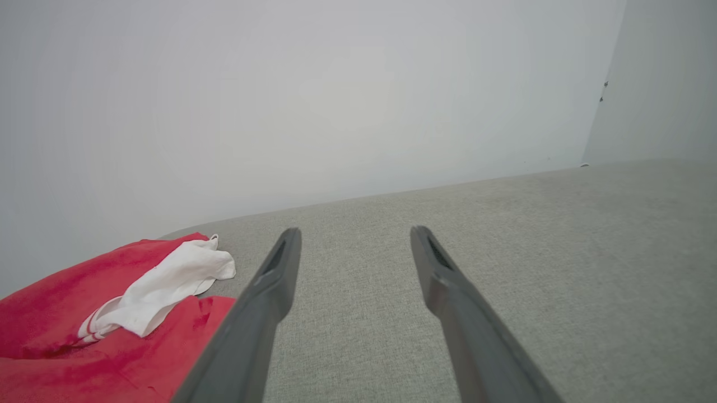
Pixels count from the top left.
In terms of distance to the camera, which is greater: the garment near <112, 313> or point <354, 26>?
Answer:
Point <354, 26>.
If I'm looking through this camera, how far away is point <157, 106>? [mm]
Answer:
Approx. 491 mm.
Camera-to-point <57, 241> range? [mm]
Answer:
Approx. 554 mm.
